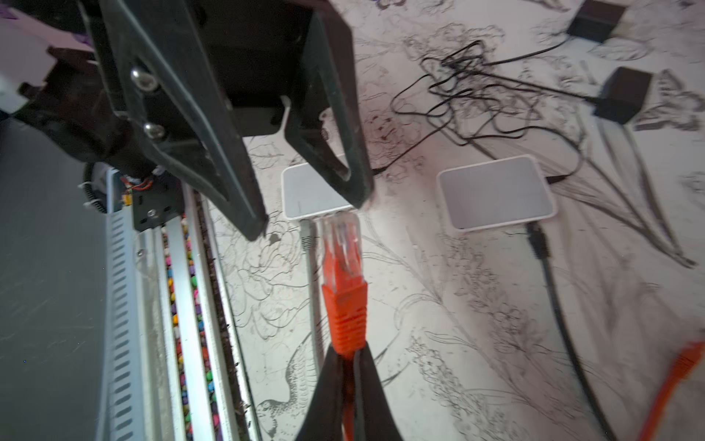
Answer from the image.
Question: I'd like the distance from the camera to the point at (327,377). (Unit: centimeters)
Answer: 7.4

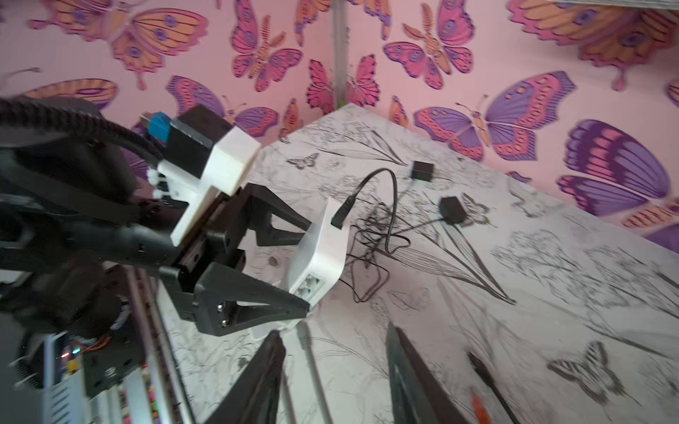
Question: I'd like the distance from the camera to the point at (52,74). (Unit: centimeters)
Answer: 42.4

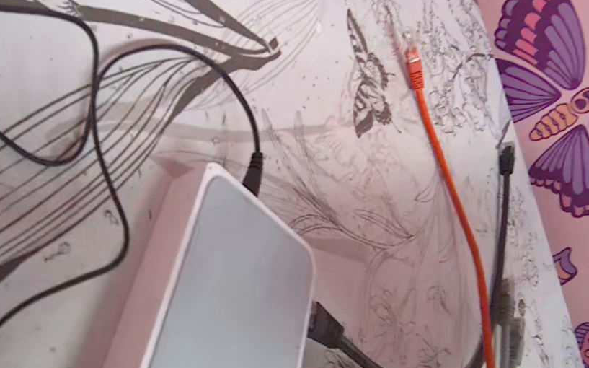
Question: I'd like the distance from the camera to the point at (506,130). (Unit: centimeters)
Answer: 61.4

